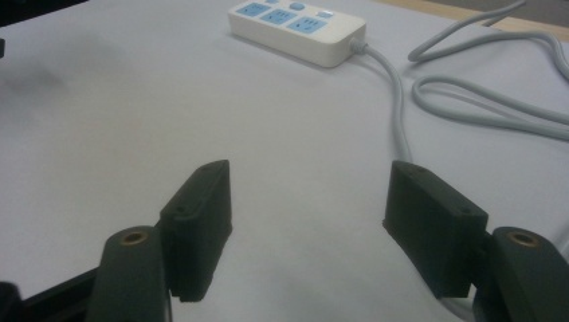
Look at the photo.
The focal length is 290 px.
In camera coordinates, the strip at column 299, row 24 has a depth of 321 mm.
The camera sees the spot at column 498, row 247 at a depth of 63 mm.
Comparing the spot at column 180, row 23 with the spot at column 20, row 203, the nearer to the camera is the spot at column 20, row 203.
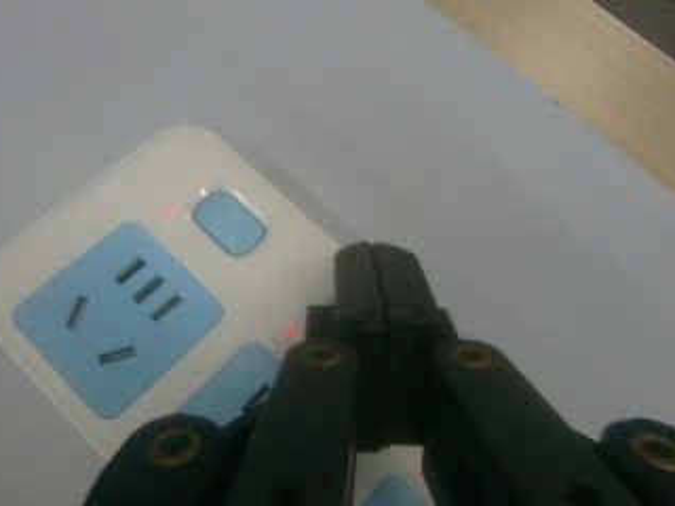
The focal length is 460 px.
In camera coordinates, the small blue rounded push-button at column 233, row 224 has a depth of 115 mm.
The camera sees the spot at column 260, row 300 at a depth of 109 mm.
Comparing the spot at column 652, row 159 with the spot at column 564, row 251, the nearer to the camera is the spot at column 564, row 251.
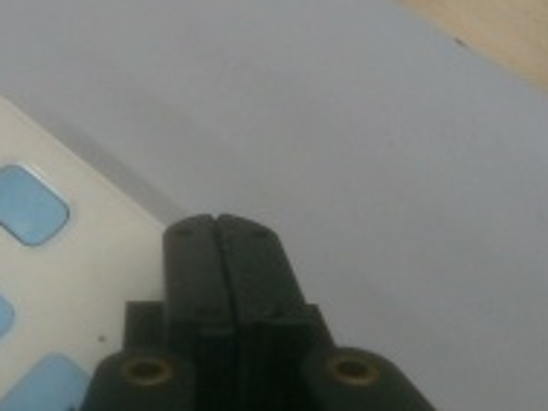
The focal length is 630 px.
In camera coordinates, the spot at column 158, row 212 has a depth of 155 mm.
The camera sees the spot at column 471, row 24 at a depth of 243 mm.
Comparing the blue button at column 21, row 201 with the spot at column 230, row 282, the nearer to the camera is the spot at column 230, row 282.
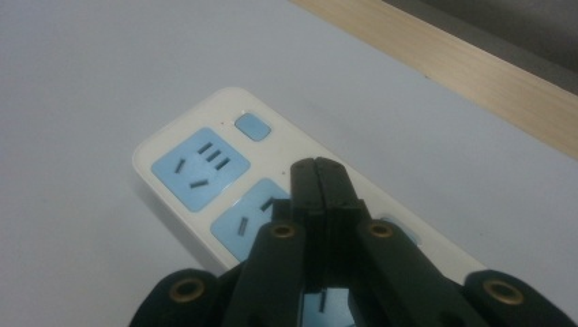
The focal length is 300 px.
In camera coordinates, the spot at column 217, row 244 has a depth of 119 mm.
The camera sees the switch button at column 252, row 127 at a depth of 150 mm.
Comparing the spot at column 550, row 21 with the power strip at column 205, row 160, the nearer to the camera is the power strip at column 205, row 160.
